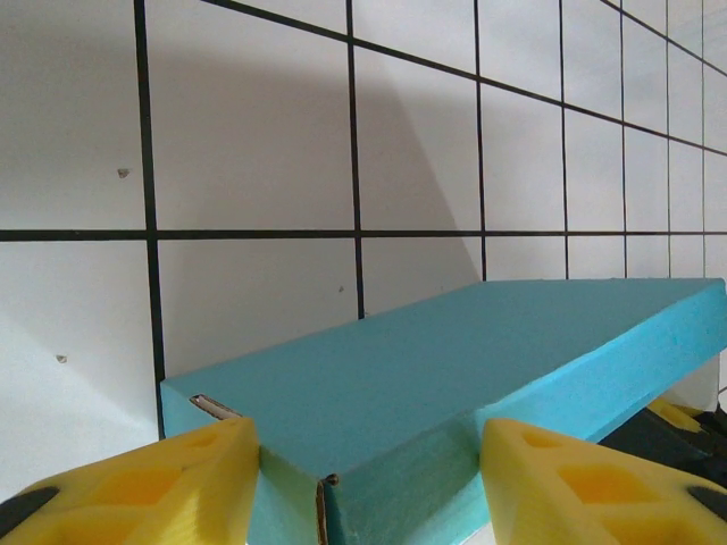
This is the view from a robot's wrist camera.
Q: Guess how far the box at [454, 363] is from the lens. Answer in centimeters.
A: about 13.6 centimetres
Q: Let me check the distance from the surface at [34, 112] to the box at [454, 363]. Answer in centimeters.
A: about 16.5 centimetres
Q: Distance from camera: which is greater, the surface at [594, 233] or the surface at [34, 112]?
A: the surface at [594, 233]
Q: Depth reading at the surface at [211, 328], in centimeters?
A: about 19.1 centimetres
Q: Roughly how much farther back than the surface at [252, 369] is the surface at [362, 93], in centimeters?
A: about 6.6 centimetres
Q: What's the distance from my viewpoint to the surface at [226, 143], in centimeters?
A: about 19.4 centimetres
Q: How far from the camera would you say the surface at [72, 501] is, in centimeters?
A: about 6.1 centimetres
